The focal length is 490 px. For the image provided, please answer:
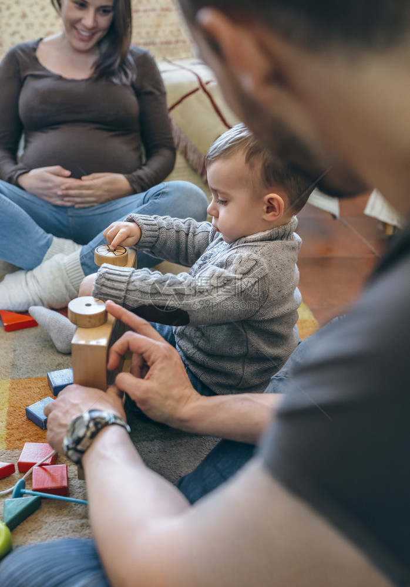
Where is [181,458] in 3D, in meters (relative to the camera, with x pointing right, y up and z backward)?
(-0.03, -0.24, -0.71)

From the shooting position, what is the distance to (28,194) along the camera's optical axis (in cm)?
116

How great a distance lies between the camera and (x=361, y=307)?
249 mm

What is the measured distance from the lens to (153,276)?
66 cm

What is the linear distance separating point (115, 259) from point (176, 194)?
38 centimetres

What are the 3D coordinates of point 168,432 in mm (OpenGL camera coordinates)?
(-55, -213, -758)

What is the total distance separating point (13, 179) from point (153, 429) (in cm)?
73

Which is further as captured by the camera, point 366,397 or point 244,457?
point 244,457

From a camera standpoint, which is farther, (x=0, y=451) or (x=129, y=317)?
(x=0, y=451)

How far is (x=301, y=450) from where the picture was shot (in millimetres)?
243

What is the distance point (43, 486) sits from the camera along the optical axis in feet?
2.17

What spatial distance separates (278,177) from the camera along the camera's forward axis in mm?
659

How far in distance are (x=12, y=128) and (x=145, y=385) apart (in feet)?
3.03

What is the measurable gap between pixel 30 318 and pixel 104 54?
2.13ft

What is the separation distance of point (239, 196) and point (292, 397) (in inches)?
18.1

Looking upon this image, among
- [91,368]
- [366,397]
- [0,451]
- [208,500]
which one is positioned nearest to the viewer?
[366,397]

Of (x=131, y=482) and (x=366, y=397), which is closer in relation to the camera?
(x=366, y=397)

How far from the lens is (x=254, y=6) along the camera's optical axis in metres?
0.23

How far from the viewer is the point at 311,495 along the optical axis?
24 centimetres

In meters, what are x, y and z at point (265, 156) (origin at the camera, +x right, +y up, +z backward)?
(0.08, 0.18, -0.64)

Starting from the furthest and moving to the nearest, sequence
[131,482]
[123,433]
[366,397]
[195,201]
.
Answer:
[195,201] → [123,433] → [131,482] → [366,397]

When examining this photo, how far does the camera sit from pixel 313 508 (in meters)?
0.24

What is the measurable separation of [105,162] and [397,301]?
1.04 m
